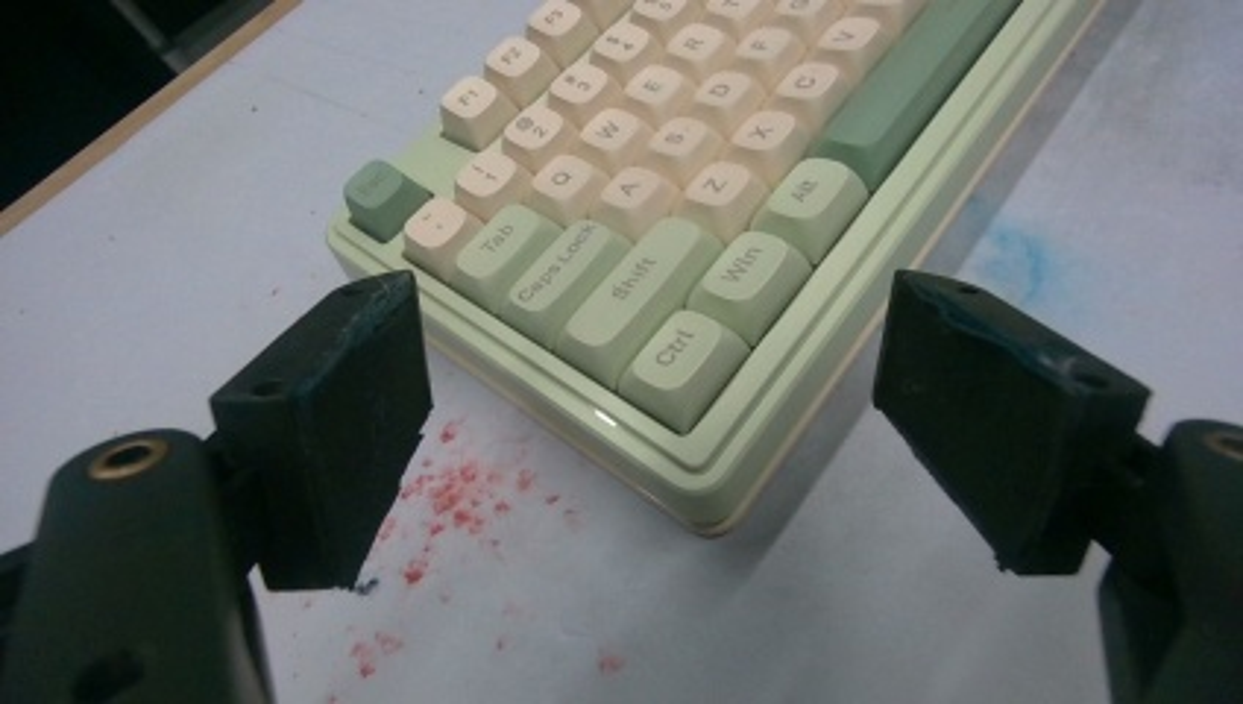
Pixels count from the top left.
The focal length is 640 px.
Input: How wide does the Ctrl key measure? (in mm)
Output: 22
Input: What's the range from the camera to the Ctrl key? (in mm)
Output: 123
